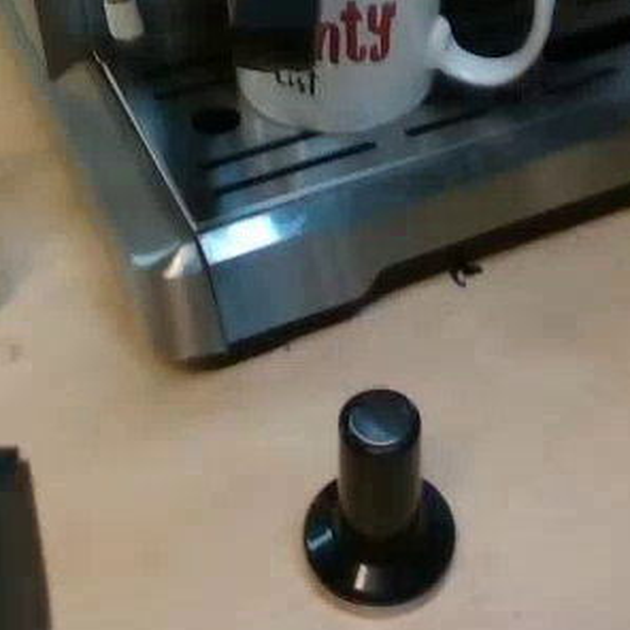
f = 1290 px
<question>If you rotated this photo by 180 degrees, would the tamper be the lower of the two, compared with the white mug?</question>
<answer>no</answer>
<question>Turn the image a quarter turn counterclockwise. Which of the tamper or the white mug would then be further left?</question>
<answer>the white mug</answer>
